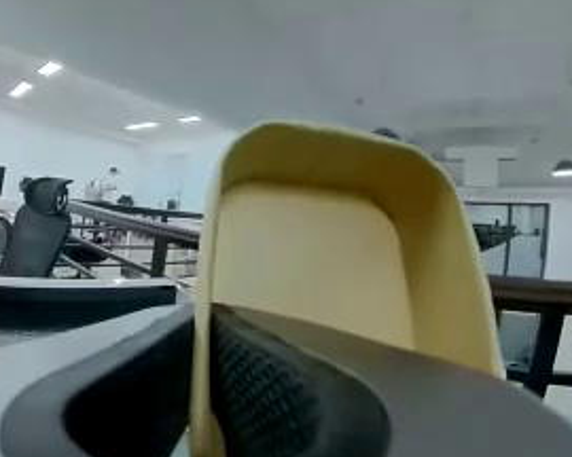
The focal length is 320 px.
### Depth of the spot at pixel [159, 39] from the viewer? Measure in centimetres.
The depth is 256.5cm.

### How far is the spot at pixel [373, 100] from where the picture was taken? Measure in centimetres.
480.7cm, roughly.

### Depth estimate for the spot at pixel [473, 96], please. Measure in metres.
4.457m or so.

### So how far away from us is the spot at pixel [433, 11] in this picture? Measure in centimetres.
Depth: 289.1cm.

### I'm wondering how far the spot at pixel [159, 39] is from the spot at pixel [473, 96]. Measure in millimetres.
They're about 4565mm apart.

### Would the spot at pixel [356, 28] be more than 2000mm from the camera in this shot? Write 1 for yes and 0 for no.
1

